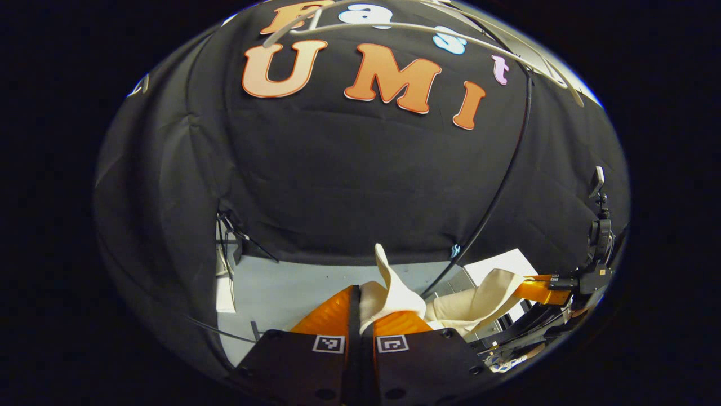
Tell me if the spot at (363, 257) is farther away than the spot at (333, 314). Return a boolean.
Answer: True
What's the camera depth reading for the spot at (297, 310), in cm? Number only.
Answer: 76.5
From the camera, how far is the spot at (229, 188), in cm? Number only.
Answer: 66.6
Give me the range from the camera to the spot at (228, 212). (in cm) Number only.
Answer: 72.5
